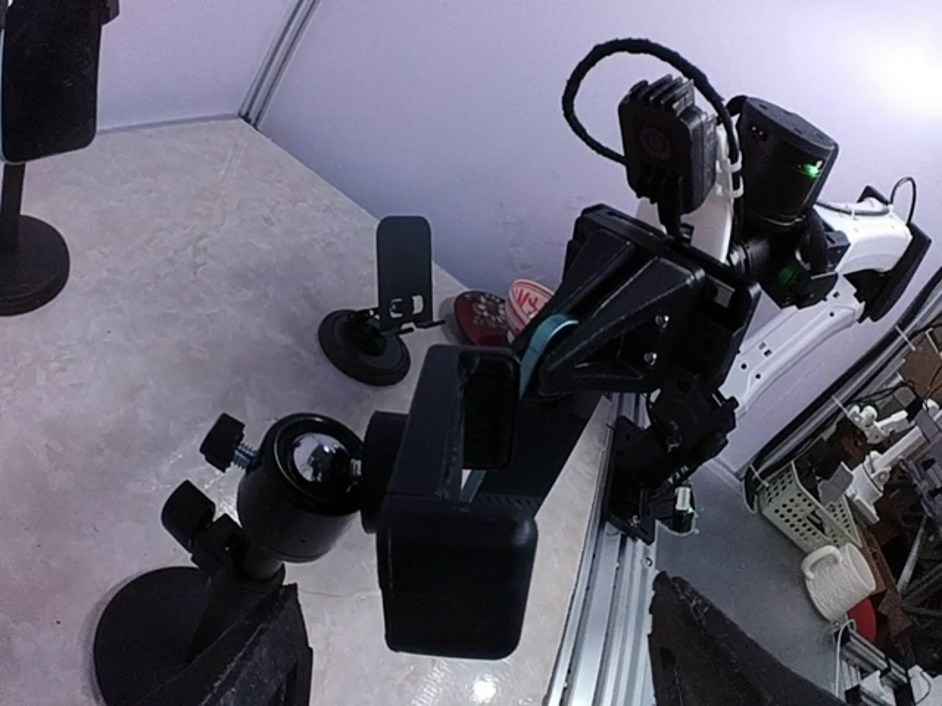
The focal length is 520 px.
**Question:** Under 20 centimetres from my fingertips to the phone?
a. Yes
b. No
**Answer:** b

